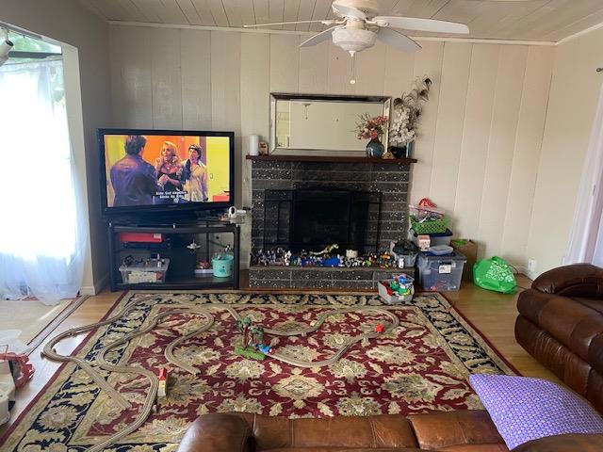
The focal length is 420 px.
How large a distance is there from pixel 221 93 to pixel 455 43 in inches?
92.2

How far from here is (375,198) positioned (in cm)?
429

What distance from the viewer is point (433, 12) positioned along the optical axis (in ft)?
10.7

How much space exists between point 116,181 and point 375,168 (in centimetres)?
244

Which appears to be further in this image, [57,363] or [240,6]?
[240,6]

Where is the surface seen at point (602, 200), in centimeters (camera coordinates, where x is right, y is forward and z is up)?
(235, 328, 20)

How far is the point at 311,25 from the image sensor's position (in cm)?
380

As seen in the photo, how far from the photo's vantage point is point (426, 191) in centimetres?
441

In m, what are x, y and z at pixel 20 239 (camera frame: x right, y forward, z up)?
(-2.24, 3.33, -0.11)

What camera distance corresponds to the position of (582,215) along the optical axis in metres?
3.41

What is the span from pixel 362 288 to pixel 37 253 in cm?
280

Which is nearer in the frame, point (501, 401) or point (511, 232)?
point (501, 401)

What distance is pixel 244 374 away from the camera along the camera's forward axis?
2529 millimetres

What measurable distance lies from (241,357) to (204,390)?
401 mm

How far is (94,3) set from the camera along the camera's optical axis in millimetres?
3340

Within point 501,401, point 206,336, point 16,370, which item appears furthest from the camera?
point 206,336

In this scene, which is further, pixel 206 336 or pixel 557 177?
pixel 557 177

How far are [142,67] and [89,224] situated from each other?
1578 millimetres

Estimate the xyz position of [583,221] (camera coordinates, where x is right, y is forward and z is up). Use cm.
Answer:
(229, 341, 3)

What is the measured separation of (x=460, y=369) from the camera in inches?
104

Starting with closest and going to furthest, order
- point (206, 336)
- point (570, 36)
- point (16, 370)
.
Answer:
point (16, 370), point (206, 336), point (570, 36)

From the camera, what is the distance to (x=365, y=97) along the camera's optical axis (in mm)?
4133

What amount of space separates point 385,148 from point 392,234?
885 millimetres
